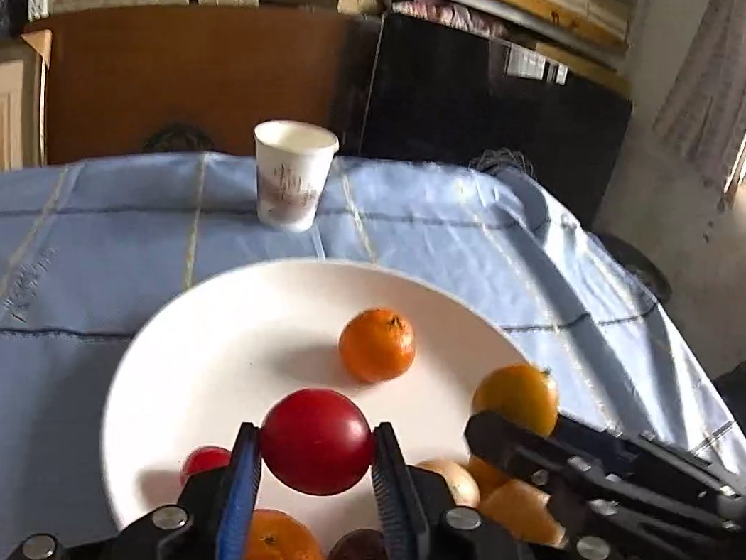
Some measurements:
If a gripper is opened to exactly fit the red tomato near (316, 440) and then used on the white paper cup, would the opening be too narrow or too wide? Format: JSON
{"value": "too narrow"}

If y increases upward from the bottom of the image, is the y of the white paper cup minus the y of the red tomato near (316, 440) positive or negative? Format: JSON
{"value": "positive"}

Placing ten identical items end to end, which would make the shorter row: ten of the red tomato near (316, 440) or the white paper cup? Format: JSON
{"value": "the red tomato"}

